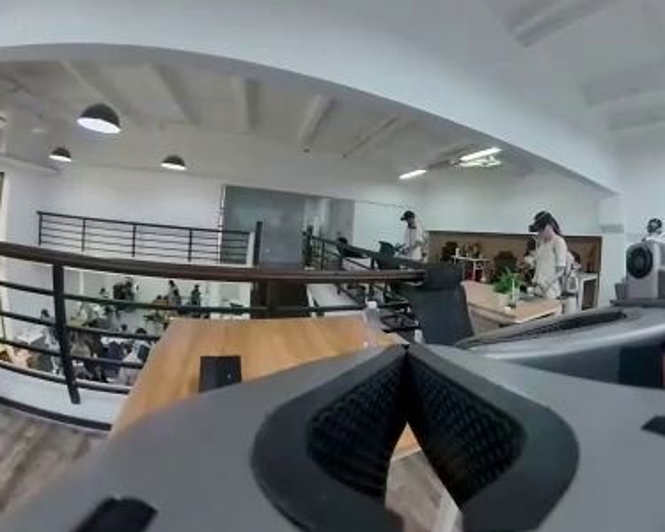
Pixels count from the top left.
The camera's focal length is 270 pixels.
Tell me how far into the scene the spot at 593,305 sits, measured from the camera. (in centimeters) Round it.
284 cm
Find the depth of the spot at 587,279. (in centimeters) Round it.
272 cm
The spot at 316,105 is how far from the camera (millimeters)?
3701 mm
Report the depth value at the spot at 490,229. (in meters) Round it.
4.56 m
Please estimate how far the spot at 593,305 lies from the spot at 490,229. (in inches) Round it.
93 in
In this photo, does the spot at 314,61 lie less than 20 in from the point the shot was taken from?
no
